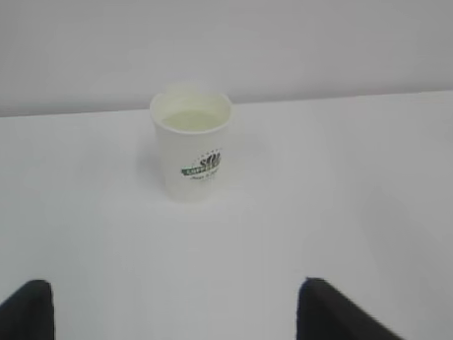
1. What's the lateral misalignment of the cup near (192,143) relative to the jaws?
21 mm right
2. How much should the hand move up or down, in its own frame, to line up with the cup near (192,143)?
56 mm down
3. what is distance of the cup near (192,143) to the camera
472 mm
